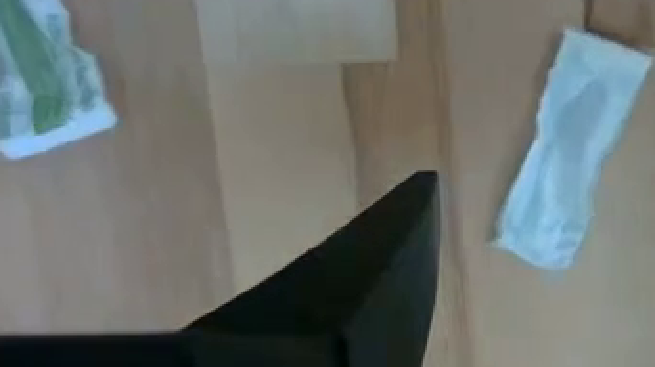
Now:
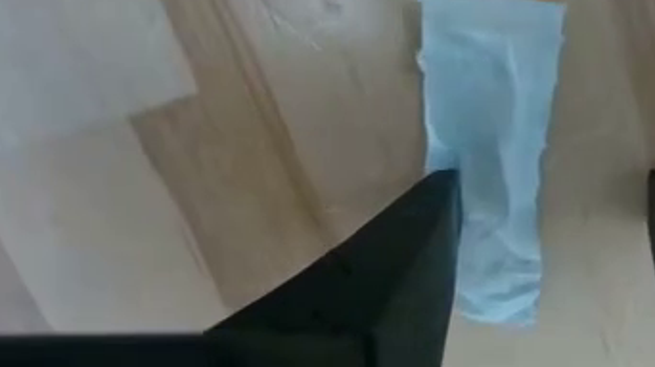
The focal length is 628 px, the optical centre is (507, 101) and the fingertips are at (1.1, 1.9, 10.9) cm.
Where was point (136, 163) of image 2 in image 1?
[333, 97]
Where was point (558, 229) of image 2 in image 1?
[603, 207]
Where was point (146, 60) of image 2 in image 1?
[368, 29]
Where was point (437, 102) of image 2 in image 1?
[551, 104]
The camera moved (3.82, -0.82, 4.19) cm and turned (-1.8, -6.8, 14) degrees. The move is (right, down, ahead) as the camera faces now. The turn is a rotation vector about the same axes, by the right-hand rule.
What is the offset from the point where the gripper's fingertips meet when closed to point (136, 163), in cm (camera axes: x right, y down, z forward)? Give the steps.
Same point in image 1: (333, 97)
Lens distortion: small
Corrected for the turn = (333, 97) rotated by (1.8, 6.8, -14) degrees = (412, 110)
Disparity in x = 412 - 136 = 276 px
Pixels from centre = 412 - 507 = -95 px
Depth = (focal length * move right - pixels from centre * move ahead) / disparity = (628 * 3.82 - (-95) * 4.19) / 276 = (2398.96 - (-398.05)) / 276 = 2797.01 / 276 = 10.1 cm
Right of the camera = (x - centre x) * depth / focal length = (136 - 507) * 10.1 / 628 = -6.0 cm
Down from the camera = (y - centre y) * depth / focal length = (163 - 101) * 10.1 / 628 = 1.0 cm
Offset = (right, down, depth) - fingertips = (-6.0, 1.0, 10.1) - (1.1, 1.9, 10.9) = (-7.1, -0.9, -0.8) cm
Between the fingers? no
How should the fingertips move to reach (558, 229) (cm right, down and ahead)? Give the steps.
Same point in image 1: (603, 207)
Lens distortion: small
Corrected for the turn = (603, 207) rotated by (1.8, 6.8, -14) degrees = (701, 153)
Disparity in x = 701 - 558 = 143 px
Pixels from centre = 701 - 507 = 194 px
Depth = (focal length * move right - pixels from centre * move ahead) / disparity = (628 * 3.82 - 194 * 4.19) / 143 = (2398.96 - 812.86) / 143 = 1586.1 / 143 = 11.1 cm
Right of the camera = (x - centre x) * depth / focal length = (558 - 507) * 11.1 / 628 = 0.9 cm
Down from the camera = (y - centre y) * depth / focal length = (229 - 101) * 11.1 / 628 = 2.3 cm
Offset = (right, down, depth) - fingertips = (0.9, 2.3, 11.1) - (1.1, 1.9, 10.9) = (-0.2, 0.4, 0.2) cm
Between the fingers? yes
